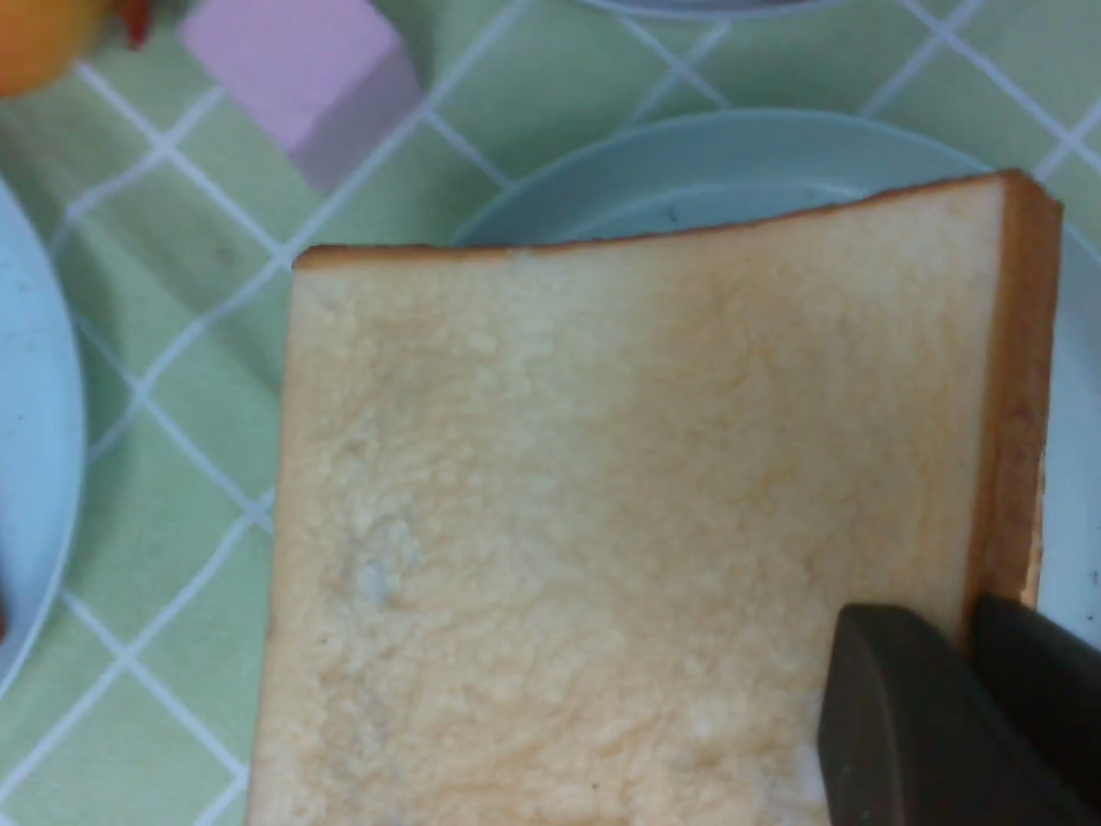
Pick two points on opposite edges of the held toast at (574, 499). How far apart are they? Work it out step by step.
Physical size: about 10.2 cm
Opposite edges: (279, 499), (1041, 499)
Size in the image = 1041 - 279 = 762 px
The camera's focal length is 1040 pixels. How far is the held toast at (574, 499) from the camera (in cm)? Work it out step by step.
Distance = focal length * physical size / size in the image = 1040 * 10.2 / 762 = 13.9 cm
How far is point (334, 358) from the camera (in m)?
0.156
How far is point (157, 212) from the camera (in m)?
0.251
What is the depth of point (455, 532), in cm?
14.3
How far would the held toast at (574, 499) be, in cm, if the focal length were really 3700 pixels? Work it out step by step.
Distance = focal length * physical size / size in the image = 3700 * 10.2 / 762 = 49.5 cm
